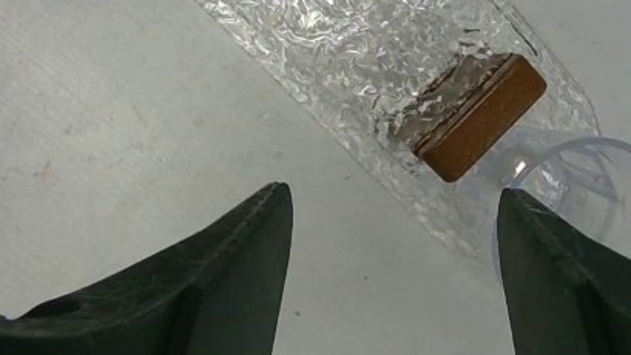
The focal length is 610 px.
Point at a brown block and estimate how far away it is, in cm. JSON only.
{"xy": [485, 94], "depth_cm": 24.6}
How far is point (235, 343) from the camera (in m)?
0.102
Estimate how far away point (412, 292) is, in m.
0.342
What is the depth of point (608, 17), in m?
0.340
